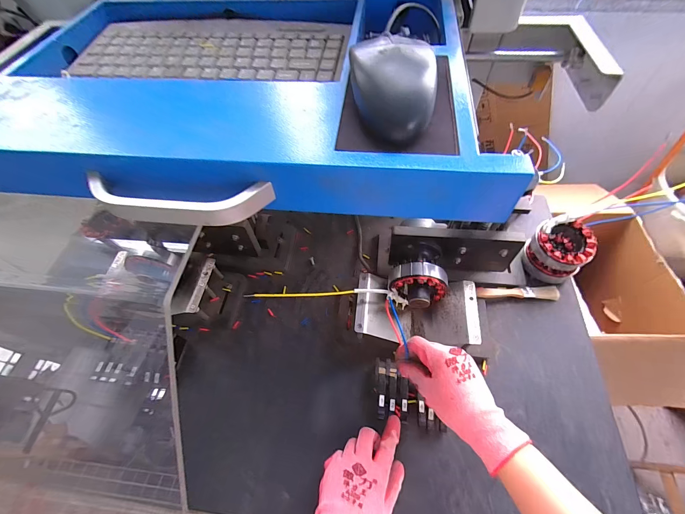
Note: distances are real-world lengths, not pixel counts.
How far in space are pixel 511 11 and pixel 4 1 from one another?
1.748 metres

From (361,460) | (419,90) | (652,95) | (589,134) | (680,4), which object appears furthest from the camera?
(589,134)

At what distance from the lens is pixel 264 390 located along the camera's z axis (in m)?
0.462

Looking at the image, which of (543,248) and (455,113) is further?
(543,248)

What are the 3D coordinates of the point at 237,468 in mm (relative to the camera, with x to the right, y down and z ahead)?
(-144, 289, 416)

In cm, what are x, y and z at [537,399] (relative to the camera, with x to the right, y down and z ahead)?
(28.7, 20.9, 44.7)

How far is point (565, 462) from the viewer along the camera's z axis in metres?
0.406

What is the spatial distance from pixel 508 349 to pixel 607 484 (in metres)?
0.188

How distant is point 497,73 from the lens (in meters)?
0.463

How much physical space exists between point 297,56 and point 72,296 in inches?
18.18

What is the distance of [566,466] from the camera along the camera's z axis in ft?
1.325

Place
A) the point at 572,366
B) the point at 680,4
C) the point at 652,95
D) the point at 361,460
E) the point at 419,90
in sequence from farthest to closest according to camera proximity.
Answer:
the point at 652,95 → the point at 680,4 → the point at 572,366 → the point at 361,460 → the point at 419,90

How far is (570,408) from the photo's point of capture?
439 millimetres

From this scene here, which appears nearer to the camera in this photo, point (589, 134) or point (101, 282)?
point (101, 282)

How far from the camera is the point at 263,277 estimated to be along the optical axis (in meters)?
0.577

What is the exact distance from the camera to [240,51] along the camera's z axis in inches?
12.47

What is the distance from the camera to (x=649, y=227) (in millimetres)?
1064

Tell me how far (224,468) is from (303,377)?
15.5 cm

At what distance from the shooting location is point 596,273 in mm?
1074

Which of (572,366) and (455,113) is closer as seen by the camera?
(455,113)

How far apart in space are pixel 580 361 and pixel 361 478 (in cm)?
37.9

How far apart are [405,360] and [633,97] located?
129.2 cm

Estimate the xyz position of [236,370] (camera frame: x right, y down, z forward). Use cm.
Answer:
(-16.9, 18.2, 48.5)
